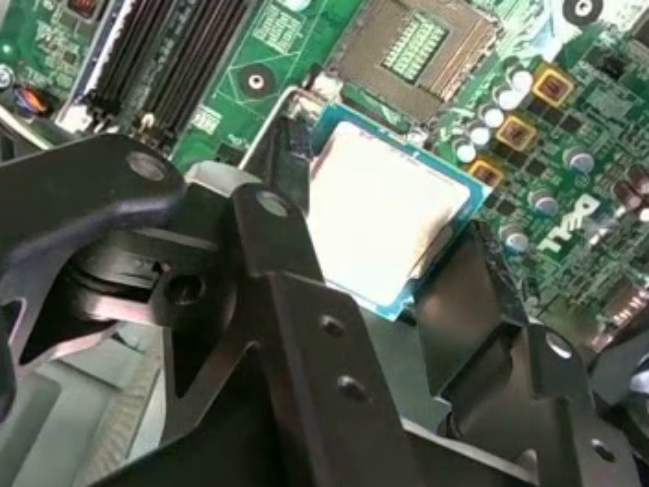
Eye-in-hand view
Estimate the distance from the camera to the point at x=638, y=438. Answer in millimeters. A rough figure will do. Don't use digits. One hundred twelve millimetres.
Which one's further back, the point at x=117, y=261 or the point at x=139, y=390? The point at x=139, y=390.
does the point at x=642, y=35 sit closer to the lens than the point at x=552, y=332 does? No.
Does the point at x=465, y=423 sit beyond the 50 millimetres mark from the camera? Yes.
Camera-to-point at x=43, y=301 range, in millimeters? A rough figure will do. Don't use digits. Ninety-three millimetres.
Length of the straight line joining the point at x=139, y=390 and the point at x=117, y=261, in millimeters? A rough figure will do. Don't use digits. Two hundred sixteen millimetres.
